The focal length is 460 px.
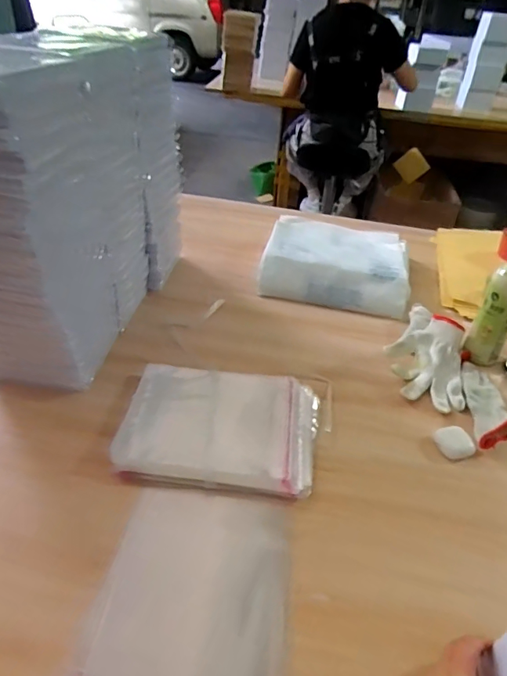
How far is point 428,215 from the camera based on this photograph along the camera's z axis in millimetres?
2356

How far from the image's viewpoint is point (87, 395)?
70.4cm

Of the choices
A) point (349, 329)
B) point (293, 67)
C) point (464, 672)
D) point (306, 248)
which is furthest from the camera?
point (293, 67)

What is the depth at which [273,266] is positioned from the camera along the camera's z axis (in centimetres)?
92.9

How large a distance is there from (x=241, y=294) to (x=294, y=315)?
11.6 cm

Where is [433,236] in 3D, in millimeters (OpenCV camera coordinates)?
(480, -270, 1228)

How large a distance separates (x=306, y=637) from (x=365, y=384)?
1.282 ft

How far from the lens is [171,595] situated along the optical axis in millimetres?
506

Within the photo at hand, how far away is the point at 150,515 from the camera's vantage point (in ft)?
1.792

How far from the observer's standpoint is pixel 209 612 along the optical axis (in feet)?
1.666

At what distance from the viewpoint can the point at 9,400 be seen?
0.692m

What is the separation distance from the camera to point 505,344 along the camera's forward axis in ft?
2.660

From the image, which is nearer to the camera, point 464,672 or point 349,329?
point 464,672

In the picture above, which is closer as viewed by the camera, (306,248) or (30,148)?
(30,148)

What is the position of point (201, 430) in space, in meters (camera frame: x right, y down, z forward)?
(-0.069, 0.125, 0.620)

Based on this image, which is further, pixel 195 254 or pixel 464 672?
pixel 195 254

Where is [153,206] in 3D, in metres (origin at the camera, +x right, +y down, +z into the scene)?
(-0.180, -0.238, 0.837)

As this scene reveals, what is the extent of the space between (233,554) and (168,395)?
0.720ft

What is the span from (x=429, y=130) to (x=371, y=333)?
2.027m

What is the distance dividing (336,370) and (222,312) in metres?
0.255

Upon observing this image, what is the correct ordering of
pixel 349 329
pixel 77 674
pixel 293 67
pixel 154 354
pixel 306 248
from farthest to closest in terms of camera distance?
pixel 293 67, pixel 306 248, pixel 349 329, pixel 154 354, pixel 77 674

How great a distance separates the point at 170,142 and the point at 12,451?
23.06 inches

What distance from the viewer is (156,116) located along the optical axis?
780 millimetres
